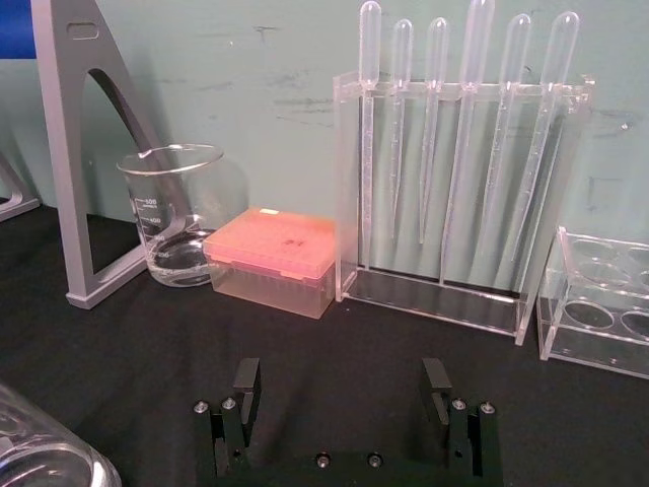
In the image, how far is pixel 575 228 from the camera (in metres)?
0.320

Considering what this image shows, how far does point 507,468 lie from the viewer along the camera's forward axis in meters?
0.221

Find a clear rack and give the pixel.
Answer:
[461, 183]

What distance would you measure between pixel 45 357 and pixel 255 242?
0.610 feet

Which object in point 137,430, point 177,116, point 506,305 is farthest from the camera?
point 177,116

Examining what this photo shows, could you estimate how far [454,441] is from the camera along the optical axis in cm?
12.6

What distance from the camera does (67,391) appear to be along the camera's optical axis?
0.278 metres

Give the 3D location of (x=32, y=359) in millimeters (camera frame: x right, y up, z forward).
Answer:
(-224, -90, 306)

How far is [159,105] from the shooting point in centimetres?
42.5

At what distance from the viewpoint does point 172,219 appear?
1.161 ft

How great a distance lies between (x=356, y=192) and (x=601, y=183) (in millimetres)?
190

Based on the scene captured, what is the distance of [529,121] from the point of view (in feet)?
0.954

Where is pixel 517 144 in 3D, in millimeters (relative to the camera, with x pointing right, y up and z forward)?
(148, 75, 301)

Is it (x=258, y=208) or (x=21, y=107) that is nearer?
(x=258, y=208)

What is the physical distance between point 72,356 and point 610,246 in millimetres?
426

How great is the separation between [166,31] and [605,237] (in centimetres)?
43.1

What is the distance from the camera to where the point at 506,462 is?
224mm

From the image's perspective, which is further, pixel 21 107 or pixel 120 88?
pixel 21 107
